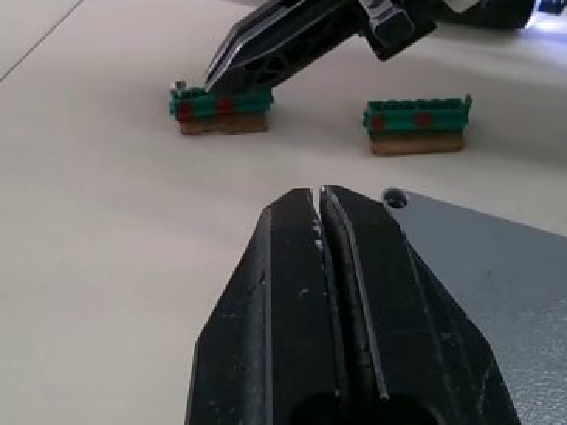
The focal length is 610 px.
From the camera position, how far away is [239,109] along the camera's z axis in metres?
0.279

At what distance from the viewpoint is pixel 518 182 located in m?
0.268

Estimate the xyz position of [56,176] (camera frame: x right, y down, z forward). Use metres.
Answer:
(-0.101, -0.016, 0.266)

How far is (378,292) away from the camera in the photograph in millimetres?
69

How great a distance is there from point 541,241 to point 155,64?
0.212 meters

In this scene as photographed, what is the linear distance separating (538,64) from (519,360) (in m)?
0.209

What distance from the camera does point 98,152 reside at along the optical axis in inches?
10.78

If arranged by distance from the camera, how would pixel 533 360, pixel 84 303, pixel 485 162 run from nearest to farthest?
pixel 533 360, pixel 84 303, pixel 485 162

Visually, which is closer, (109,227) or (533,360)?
(533,360)

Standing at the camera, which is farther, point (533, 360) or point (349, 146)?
point (349, 146)

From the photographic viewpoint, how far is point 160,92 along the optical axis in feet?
0.979

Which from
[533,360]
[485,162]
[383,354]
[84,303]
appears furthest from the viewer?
[485,162]

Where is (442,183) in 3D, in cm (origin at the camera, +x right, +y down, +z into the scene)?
(6.9, -1.3, 26.6)

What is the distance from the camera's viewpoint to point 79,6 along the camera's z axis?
34.4cm

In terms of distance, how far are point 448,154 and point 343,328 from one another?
0.222 metres

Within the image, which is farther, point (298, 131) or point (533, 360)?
point (298, 131)

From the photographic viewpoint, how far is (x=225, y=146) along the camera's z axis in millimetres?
276

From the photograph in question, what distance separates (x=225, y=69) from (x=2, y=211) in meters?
0.114

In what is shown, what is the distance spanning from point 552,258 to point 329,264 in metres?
0.125

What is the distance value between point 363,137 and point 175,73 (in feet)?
0.336

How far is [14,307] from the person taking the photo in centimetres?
22.6

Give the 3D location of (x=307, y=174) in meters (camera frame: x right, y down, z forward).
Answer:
(0.010, -0.017, 0.267)

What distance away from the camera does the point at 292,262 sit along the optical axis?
7.3 centimetres
